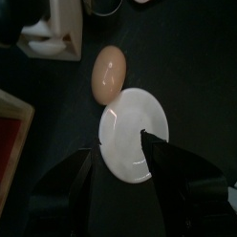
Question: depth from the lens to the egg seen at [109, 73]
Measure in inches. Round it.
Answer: 8 inches

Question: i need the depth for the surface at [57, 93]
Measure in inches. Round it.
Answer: 9 inches

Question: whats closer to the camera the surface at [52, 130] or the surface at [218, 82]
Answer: the surface at [52, 130]

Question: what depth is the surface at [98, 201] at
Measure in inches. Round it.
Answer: 9 inches

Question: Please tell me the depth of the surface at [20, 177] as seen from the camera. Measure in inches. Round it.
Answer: 8 inches

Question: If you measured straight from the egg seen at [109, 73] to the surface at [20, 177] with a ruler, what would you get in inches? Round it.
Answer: 7 inches

